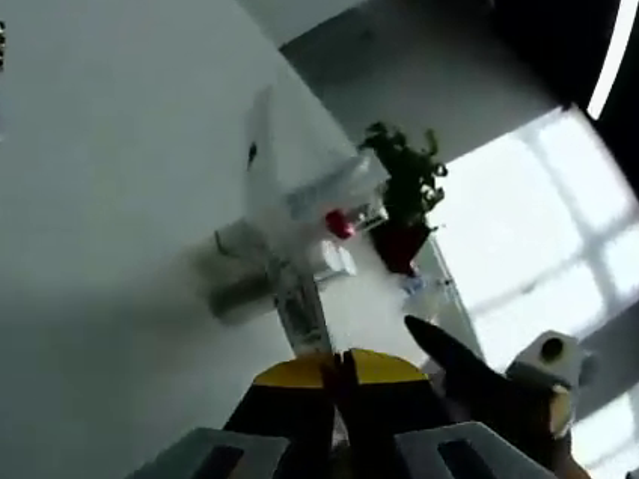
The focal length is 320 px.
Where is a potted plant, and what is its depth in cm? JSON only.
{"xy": [410, 193], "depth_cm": 98.9}
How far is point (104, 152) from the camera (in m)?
0.22
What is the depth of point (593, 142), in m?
2.05
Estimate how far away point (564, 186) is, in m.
2.10
